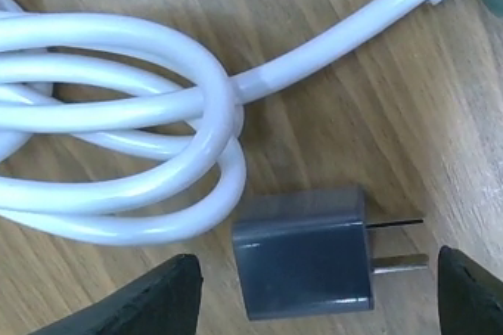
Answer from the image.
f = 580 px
**At which pixel can you see a small grey two-prong plug, and how far away, in m?**
(306,251), 0.145 m

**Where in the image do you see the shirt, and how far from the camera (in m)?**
not in this picture

